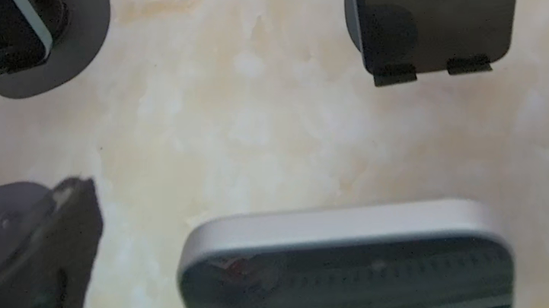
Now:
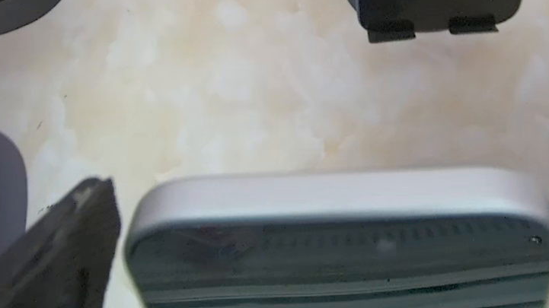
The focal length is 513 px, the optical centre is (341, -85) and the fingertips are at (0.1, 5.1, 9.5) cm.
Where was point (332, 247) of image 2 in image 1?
[353, 285]
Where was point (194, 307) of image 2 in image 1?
out of view
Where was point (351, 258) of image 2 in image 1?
[371, 295]
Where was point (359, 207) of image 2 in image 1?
[357, 236]
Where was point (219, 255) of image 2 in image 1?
[247, 294]
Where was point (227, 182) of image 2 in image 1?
[250, 220]
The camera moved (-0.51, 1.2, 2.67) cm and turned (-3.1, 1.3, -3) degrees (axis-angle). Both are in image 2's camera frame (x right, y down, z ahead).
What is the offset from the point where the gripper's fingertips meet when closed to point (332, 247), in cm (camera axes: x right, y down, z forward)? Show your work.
Same point in image 1: (353, 285)
Lens distortion: small
Without the rotation = (353, 285) rotated by (3.1, -1.3, 3) degrees = (323, 244)
Parallax in x = 323 - 332 = -9 px, too small to triangulate
Depth by eye: about 8.0 cm
Right of the camera: about -0.1 cm
Down from the camera: about 4.9 cm
Offset = (right, down, depth) - fingertips = (-0.1, 4.9, 8.0) - (0.1, 5.1, 9.5) = (-0.2, -0.2, -1.5) cm
If I closed now, would that point be between the fingertips? yes
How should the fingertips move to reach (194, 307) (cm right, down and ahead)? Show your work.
Same point in image 1: out of view, so can't triangulate
Depth by eye: about 8.6 cm
Right of the camera: about -2.5 cm
Down from the camera: about 6.2 cm
Offset = (right, down, depth) - fingertips = (-2.5, 6.2, 8.6) - (0.1, 5.1, 9.5) = (-2.6, 1.1, -0.9) cm
If I closed now, would that point be between the fingertips? maybe
